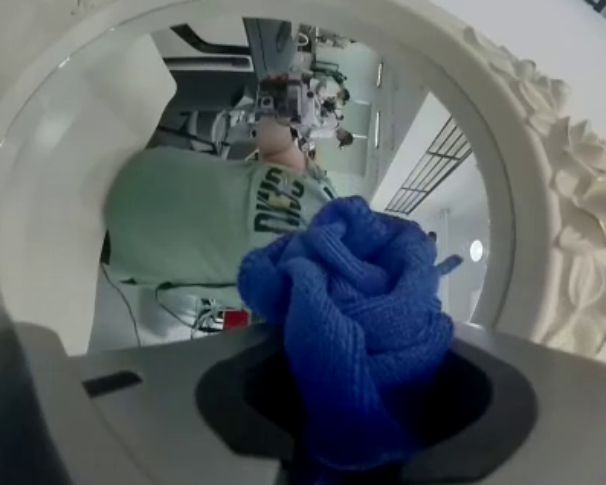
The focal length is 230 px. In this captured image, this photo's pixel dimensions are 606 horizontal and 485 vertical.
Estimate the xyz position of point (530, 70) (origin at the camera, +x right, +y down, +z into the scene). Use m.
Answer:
(0.170, -0.131, 0.090)

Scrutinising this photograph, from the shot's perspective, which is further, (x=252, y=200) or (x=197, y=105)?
(x=197, y=105)

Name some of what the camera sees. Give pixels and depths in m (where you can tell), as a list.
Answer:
- rose carving (570,192): 0.074 m
- glass (165,115)
- cloth (351,278): 0.087 m

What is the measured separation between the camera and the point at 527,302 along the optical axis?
79 mm

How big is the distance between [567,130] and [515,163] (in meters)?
0.050

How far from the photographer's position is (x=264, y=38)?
650 millimetres

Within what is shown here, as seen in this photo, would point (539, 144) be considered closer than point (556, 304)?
No

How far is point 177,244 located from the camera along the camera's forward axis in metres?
0.621

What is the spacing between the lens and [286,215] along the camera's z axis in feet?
2.162

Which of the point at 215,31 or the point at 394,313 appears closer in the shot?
the point at 394,313

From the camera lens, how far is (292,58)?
0.909m

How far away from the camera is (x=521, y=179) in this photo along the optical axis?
0.098 m

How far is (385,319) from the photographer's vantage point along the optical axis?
0.071 metres

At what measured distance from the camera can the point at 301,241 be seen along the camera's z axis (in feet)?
0.333

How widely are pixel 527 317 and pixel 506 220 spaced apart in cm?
7.3

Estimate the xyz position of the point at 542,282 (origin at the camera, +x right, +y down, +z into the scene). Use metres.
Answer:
(0.111, 0.025, 0.074)

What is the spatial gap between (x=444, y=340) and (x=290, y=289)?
57 millimetres

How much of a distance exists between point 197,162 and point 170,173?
87 mm
